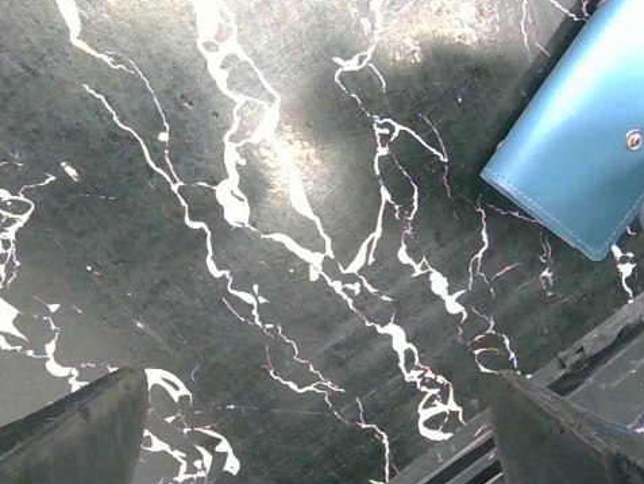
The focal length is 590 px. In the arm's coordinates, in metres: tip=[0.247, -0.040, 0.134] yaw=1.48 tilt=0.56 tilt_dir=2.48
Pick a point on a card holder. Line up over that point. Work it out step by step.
Card holder: pixel (579, 154)
Where the gripper would land: (231, 245)
Error right in the picture ≈ 0.150 m
Error up in the picture ≈ 0.036 m
Picture right, in the arm's axes = (cos(yaw), sin(yaw)) = (cos(1.48), sin(1.48)) = (0.091, 0.996)
Picture up, in the arm's axes = (-sin(yaw), cos(yaw)) = (-0.996, 0.091)
Move = error right * picture right + error up * picture up = 0.150 * (0.091, 0.996) + 0.036 * (-0.996, 0.091) = (-0.022, 0.153) m
Goal = tip + move = (0.247, -0.040) + (-0.022, 0.153) = (0.225, 0.113) m
Length of the move = sqrt((-0.022)^2 + 0.153^2) = 0.155 m
Lined up before the move (within 0.02 m)? 0.155 >= 0.02, so no
